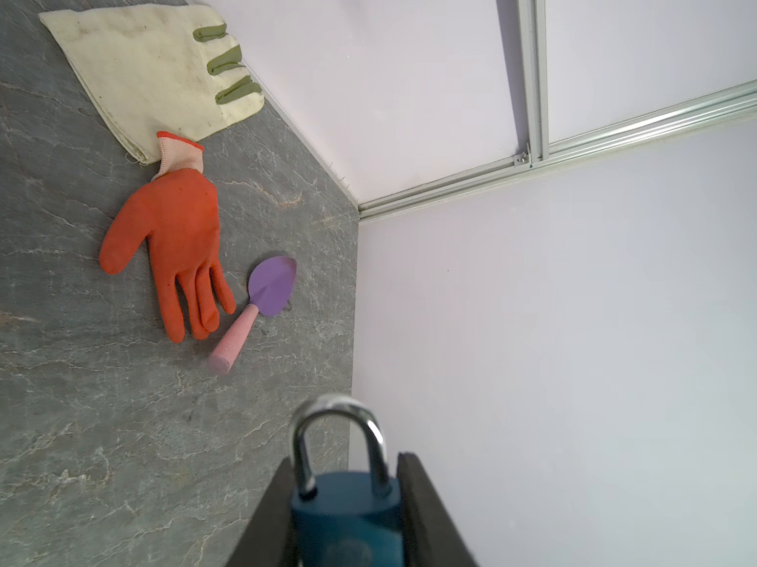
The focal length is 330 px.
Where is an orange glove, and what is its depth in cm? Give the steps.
Pixel: (177, 243)
Edges: (101, 249), (219, 229)
Apparent size = √((219 - 101)² + (249 - 229)²) = 120 px
Actual size ≈ 12.1 cm
Distance from the camera = focal length × actual size / apparent size = 330 × 12.1 / 120 = 33.3 cm
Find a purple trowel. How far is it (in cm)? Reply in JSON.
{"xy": [271, 283], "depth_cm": 47.5}
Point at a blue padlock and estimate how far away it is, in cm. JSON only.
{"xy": [347, 523], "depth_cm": 6.8}
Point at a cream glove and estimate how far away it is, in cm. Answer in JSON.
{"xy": [151, 71], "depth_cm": 35.4}
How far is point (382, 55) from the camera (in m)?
0.514
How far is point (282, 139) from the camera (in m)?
0.565
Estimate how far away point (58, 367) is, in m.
0.259
